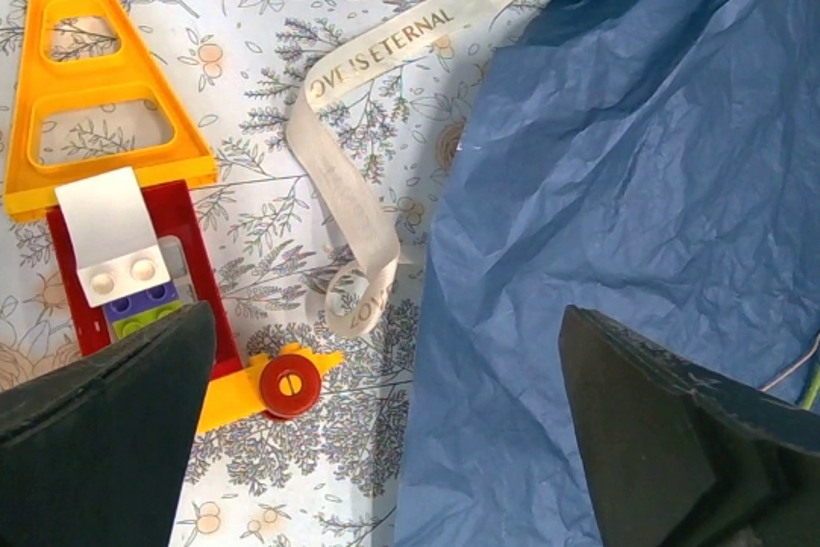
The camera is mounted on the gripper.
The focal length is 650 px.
Does the gripper lie to the right of the blue paper at column 697, row 102 in the frame?
=> No.
For the blue paper at column 697, row 102 to end up at the cream ribbon at column 381, row 49, does it shift right or left?
=> Left.
